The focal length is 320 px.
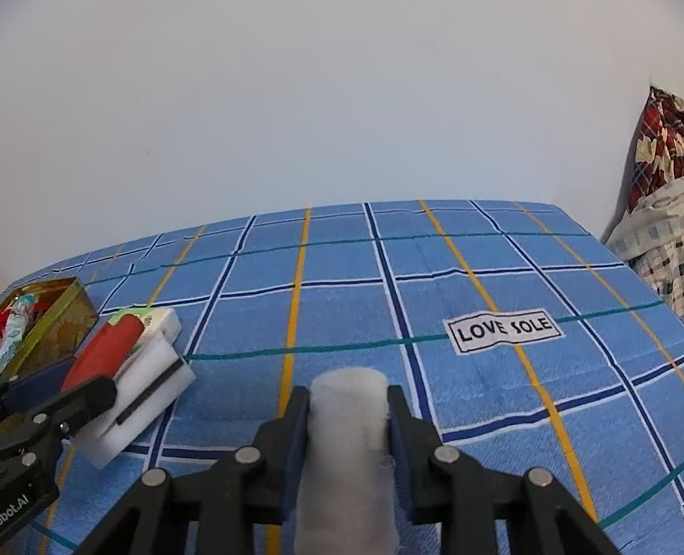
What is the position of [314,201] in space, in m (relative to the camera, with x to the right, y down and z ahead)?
(-0.040, -0.113, 0.456)

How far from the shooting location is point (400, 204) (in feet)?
1.463

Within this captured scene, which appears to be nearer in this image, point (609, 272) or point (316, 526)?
point (316, 526)

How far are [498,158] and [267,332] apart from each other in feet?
1.427

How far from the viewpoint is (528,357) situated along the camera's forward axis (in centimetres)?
19.3

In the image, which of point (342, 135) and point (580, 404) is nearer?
point (580, 404)

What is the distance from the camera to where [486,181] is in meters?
0.460

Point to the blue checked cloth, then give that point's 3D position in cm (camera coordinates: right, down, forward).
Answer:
(507, 401), at (10.2, 7.4, 16.4)

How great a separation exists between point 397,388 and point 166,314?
0.202 metres

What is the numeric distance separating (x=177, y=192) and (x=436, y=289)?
378 mm

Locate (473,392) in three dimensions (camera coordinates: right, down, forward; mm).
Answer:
(81, 69, 174)

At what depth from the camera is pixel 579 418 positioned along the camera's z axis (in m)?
0.142

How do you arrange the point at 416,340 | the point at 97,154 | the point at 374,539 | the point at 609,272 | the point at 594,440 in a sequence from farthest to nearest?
1. the point at 97,154
2. the point at 609,272
3. the point at 416,340
4. the point at 594,440
5. the point at 374,539

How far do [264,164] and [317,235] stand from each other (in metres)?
0.140

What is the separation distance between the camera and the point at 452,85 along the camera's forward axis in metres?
0.376

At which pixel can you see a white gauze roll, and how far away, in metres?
[348,478], 0.089 metres

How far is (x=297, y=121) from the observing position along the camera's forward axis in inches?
15.30

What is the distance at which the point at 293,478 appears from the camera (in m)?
0.076

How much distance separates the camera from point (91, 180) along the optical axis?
1.229 feet
